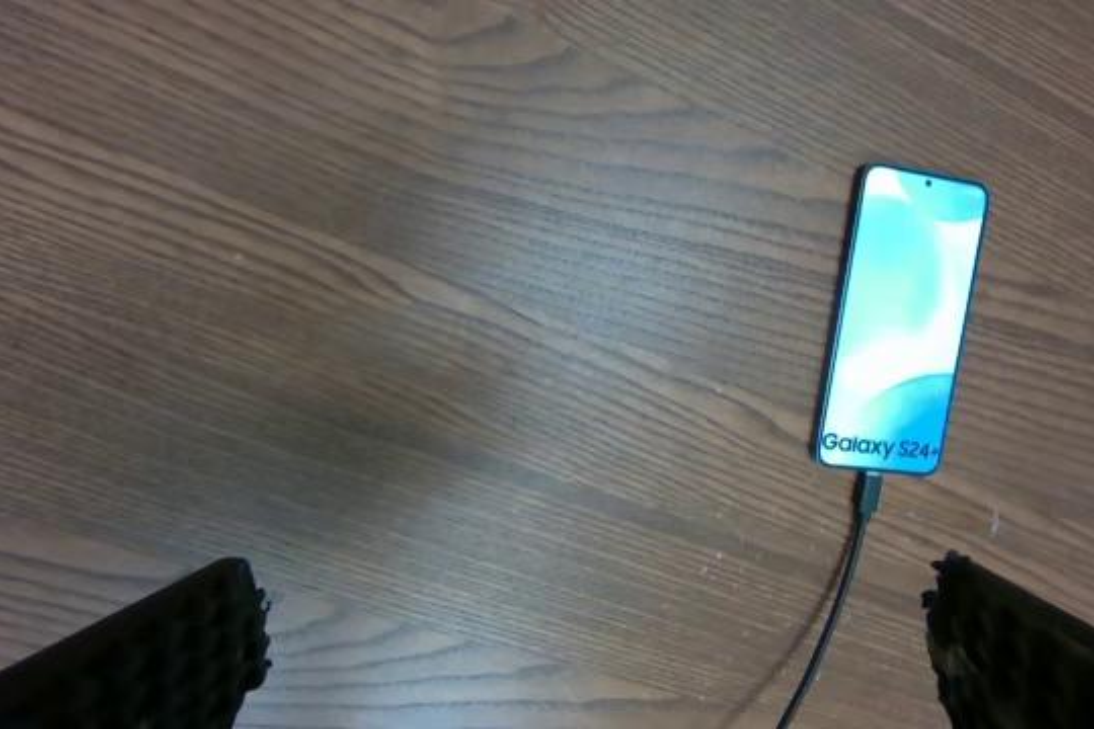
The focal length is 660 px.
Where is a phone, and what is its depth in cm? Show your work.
Position in the image: (922, 209)
Edges: (877, 469), (927, 172)
Size in the image = sqrt((927 - 877)^2 + (469 - 172)^2) = 301 px
Physical size ≈ 15.6 cm
Distance from the camera = focal length * physical size / size in the image = 660 * 15.6 / 301 = 34.2 cm
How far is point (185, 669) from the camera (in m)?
0.078
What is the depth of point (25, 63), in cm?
26.1
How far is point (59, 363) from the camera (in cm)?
27.5
